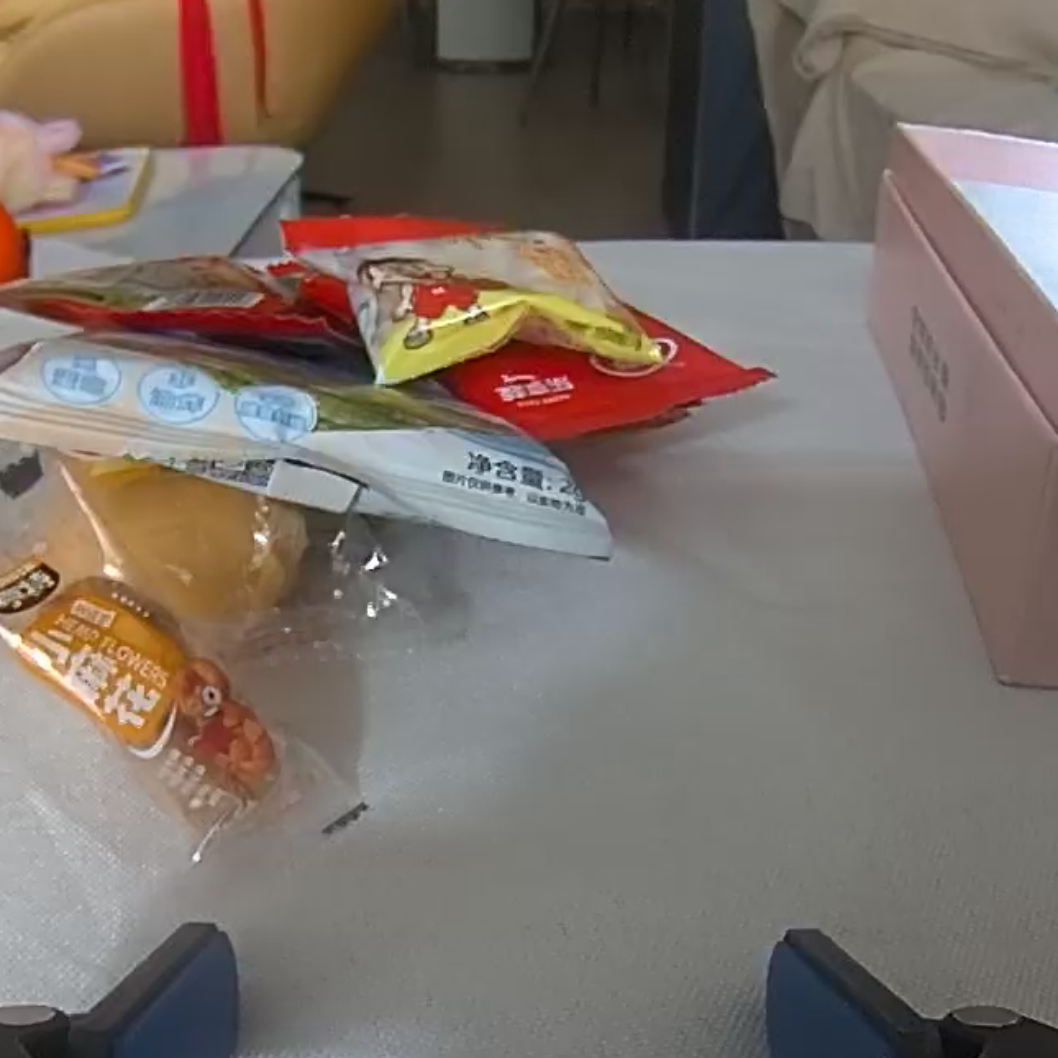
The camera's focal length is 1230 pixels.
Measure longest side of the packet located at [258, 424]. Give it in cm. Digits only.
Answer:
9.0
